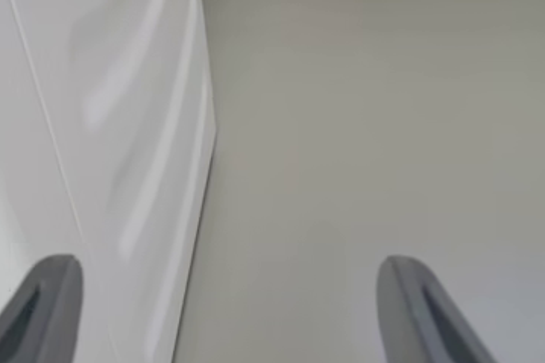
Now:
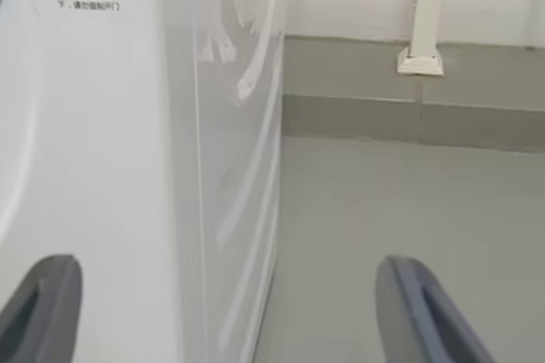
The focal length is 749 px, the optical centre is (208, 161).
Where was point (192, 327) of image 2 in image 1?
[45, 235]
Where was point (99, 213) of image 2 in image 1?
out of view
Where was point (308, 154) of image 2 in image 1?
[245, 13]
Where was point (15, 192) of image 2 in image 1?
out of view
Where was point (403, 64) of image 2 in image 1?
out of view
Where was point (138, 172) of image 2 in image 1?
out of view
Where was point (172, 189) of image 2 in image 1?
out of view
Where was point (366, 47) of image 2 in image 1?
out of view
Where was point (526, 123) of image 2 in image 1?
out of view
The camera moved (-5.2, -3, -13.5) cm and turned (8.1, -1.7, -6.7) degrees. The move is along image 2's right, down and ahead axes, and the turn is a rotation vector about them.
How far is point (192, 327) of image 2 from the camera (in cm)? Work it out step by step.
In image 1: (45, 235)
Lens distortion: small
Without the rotation = (45, 235) rotated by (-8.1, 1.7, 6.7) degrees = (51, 324)
Disparity in x = 51 - 192 = -141 px
Pixels from centre = 51 - 208 = -157 px
Depth = (focal length * move right - pixels from centre * move ahead) / disparity = (749 * (-5.2) - (-157) * (-13.5)) / (-141) = (-3894.8 - 2119.5) / (-141) = -6014.3 / (-141) = 42.7 cm
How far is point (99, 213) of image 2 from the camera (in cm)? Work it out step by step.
In image 1: out of view, so can't triangulate
Depth: about 37.4 cm
